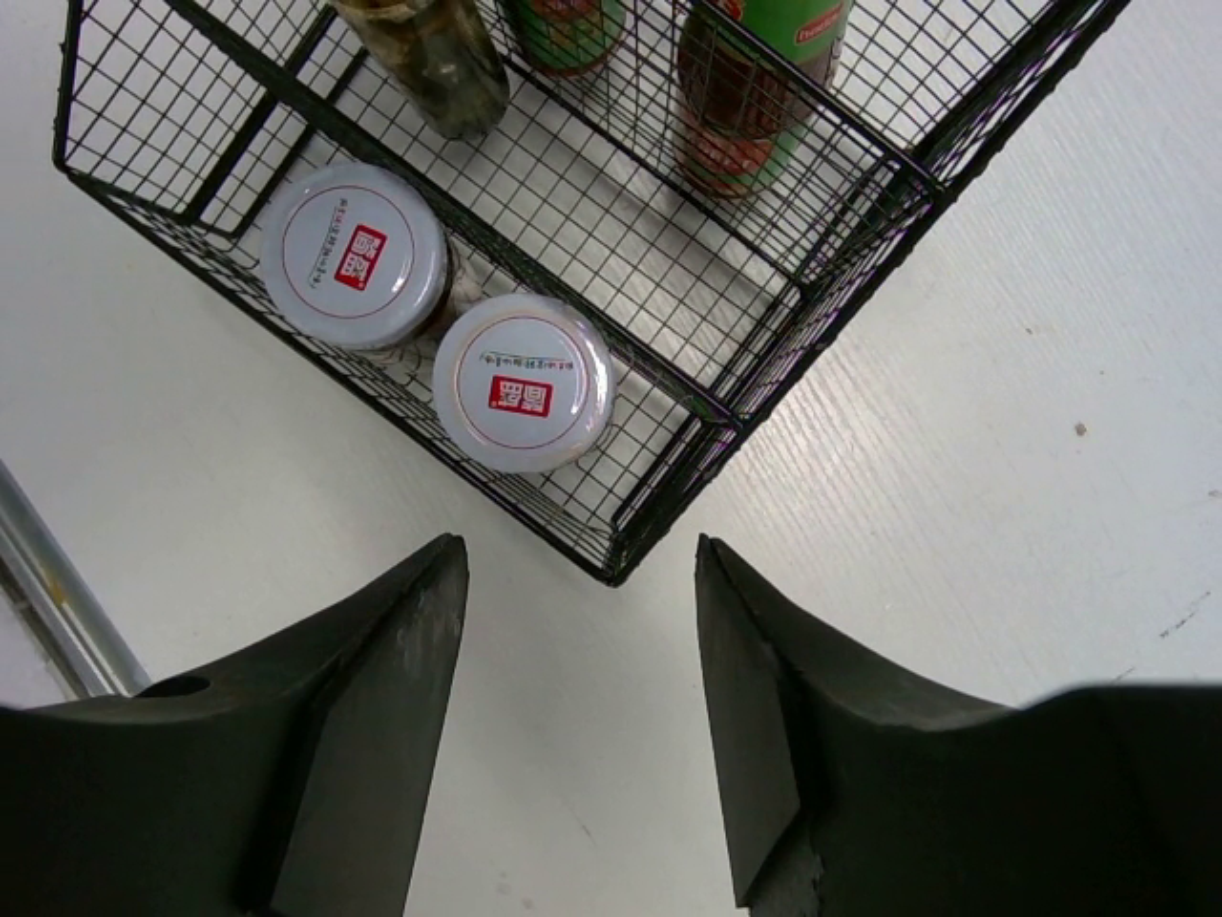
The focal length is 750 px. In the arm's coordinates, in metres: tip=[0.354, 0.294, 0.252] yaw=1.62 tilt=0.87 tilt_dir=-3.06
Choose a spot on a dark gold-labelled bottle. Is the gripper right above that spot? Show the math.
Dark gold-labelled bottle: pixel (434, 46)
Where the gripper would land: (615, 492)
Offset right in the image ~ -0.061 m
Offset up in the image ~ 0.162 m
Image right, in the arm's axes = (cos(yaw), sin(yaw)) = (cos(1.62), sin(1.62)) = (-0.049, 0.999)
Image up, in the arm's axes = (-sin(yaw), cos(yaw)) = (-0.999, -0.049)
Move = offset right * image right + offset up * image up = -0.061 * (-0.049, 0.999) + 0.162 * (-0.999, -0.049) = (-0.159, -0.069) m
Target = tip + move = (0.354, 0.294) + (-0.159, -0.069) = (0.195, 0.225) m
Distance to move = sqrt((-0.159)**2 + (-0.069)**2) = 0.173 m
Lined up (within 0.02 m)? 0.173 >= 0.02, so no
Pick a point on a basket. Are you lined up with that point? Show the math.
Basket: pixel (197, 104)
Where the gripper would land: (615, 492)
Offset right in the image ~ -0.209 m
Offset up in the image ~ 0.192 m
Image right, in the arm's axes = (cos(yaw), sin(yaw)) = (cos(1.62), sin(1.62)) = (-0.049, 0.999)
Image up, in the arm's axes = (-sin(yaw), cos(yaw)) = (-0.999, -0.049)
Move = offset right * image right + offset up * image up = -0.209 * (-0.049, 0.999) + 0.192 * (-0.999, -0.049) = (-0.182, -0.218) m
Target = tip + move = (0.354, 0.294) + (-0.182, -0.218) = (0.172, 0.076) m
Distance to move = sqrt((-0.182)**2 + (-0.218)**2) = 0.284 m
Lined up (within 0.02 m)? 0.284 >= 0.02, so no
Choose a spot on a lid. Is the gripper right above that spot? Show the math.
Lid: pixel (524, 381)
Where the gripper would land: (615, 492)
Offset right in the image ~ -0.026 m
Offset up in the image ~ 0.043 m
Image right, in the arm's axes = (cos(yaw), sin(yaw)) = (cos(1.62), sin(1.62)) = (-0.049, 0.999)
Image up, in the arm's axes = (-sin(yaw), cos(yaw)) = (-0.999, -0.049)
Move = offset right * image right + offset up * image up = -0.026 * (-0.049, 0.999) + 0.043 * (-0.999, -0.049) = (-0.042, -0.028) m
Target = tip + move = (0.354, 0.294) + (-0.042, -0.028) = (0.312, 0.266) m
Distance to move = sqrt((-0.042)**2 + (-0.028)**2) = 0.050 m
Lined up (within 0.02 m)? 0.050 >= 0.02, so no
